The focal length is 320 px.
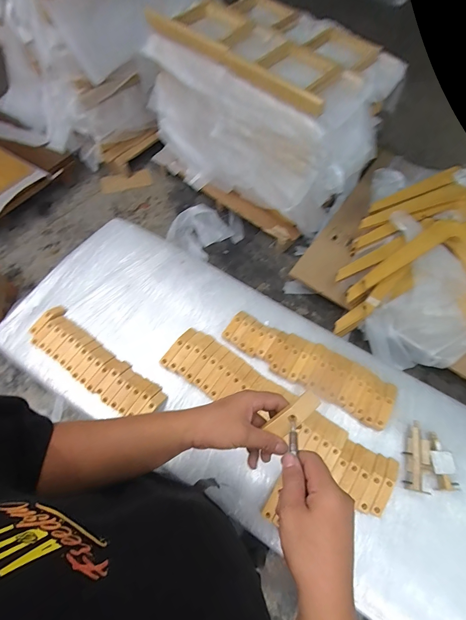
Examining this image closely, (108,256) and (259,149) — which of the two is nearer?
(108,256)

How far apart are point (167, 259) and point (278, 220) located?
3.095 feet

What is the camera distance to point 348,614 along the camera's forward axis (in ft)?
0.889

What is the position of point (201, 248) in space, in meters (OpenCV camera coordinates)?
(-0.181, -0.358, 1.862)

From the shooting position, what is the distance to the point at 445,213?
1.658m

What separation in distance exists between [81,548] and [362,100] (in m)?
1.626

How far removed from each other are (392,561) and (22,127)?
287.4 centimetres

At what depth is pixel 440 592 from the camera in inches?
24.28

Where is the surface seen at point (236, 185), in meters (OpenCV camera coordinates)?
(0.022, -0.708, 1.814)

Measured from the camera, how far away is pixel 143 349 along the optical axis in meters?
0.839

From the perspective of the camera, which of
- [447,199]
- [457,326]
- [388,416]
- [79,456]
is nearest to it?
[79,456]

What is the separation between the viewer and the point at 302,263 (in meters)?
1.650

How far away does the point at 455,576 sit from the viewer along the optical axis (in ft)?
2.044

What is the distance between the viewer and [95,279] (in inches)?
37.16

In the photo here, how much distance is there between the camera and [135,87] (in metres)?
1.799

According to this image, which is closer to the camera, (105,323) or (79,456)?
(79,456)

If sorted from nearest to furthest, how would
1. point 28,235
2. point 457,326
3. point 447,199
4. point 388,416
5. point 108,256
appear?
point 388,416 < point 108,256 < point 457,326 < point 447,199 < point 28,235

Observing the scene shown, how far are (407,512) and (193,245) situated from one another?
62.18 inches

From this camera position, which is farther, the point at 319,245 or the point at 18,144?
the point at 18,144

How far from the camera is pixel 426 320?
57.34 inches

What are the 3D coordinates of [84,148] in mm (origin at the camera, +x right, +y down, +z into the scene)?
(-915, -994, 2010)

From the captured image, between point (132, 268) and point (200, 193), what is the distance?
46.92 inches

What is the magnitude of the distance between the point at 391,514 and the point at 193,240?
159.2 cm
